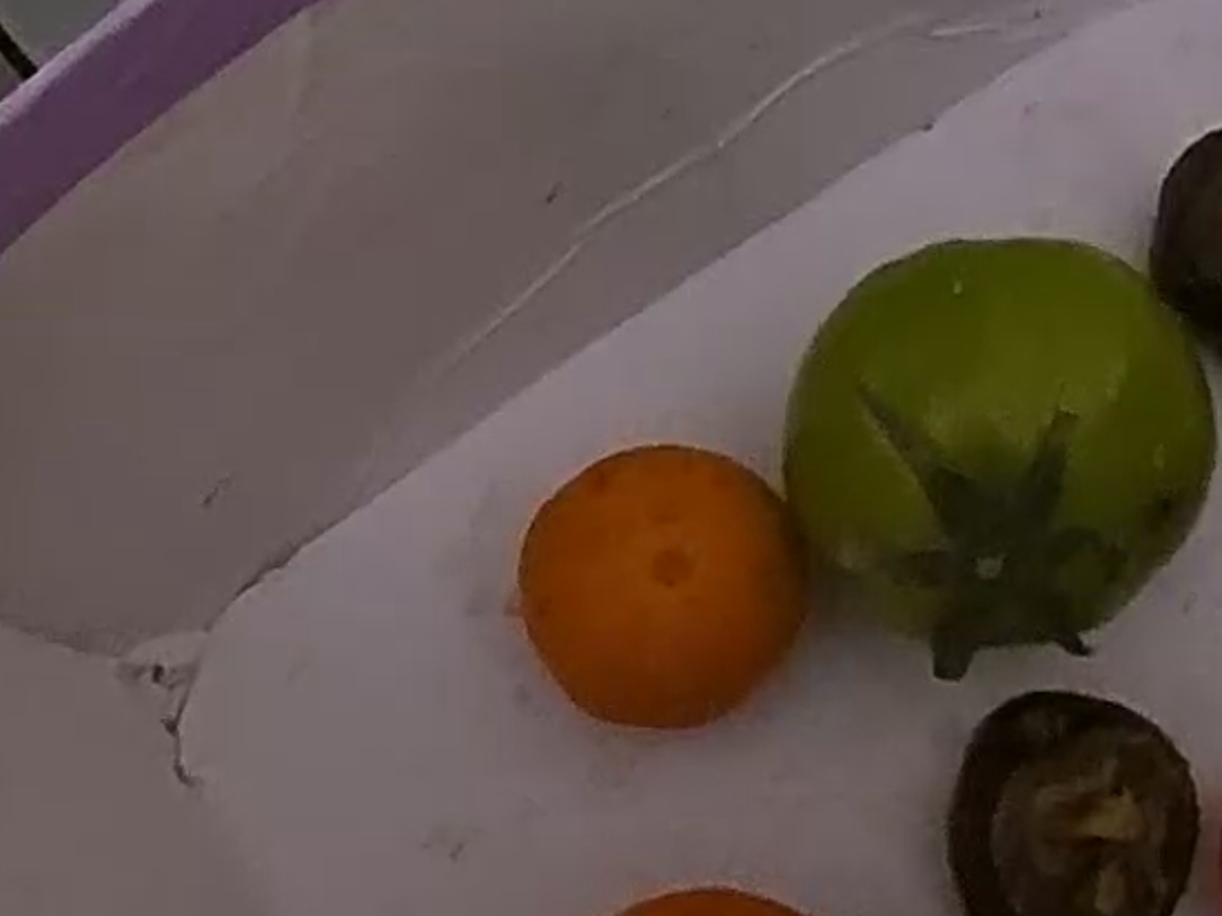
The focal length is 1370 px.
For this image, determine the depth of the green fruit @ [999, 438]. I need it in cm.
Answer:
17.1 cm
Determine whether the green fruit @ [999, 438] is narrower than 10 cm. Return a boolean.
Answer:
true
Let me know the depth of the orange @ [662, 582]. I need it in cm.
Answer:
19.8 cm
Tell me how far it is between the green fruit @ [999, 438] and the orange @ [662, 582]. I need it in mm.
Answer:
55 mm
